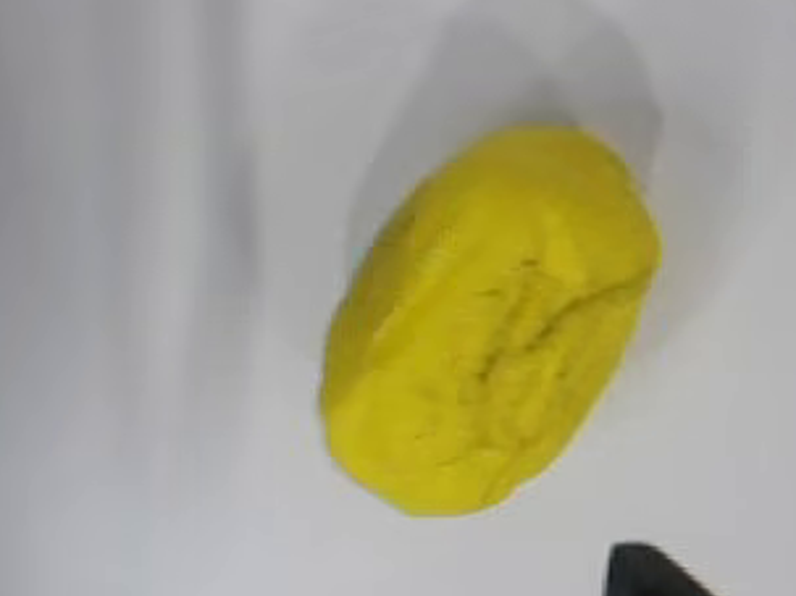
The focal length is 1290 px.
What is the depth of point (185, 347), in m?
0.298
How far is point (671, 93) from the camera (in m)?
0.249
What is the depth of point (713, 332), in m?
0.254
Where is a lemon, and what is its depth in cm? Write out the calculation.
Position in the image: (484, 324)
Edges: (376, 490), (600, 143)
Apparent size = sqrt((600 - 376)^2 + (490 - 143)^2) = 413 px
Actual size ≈ 7.5 cm
Depth = focal length * actual size / apparent size = 1290 * 7.5 / 413 = 23.4 cm
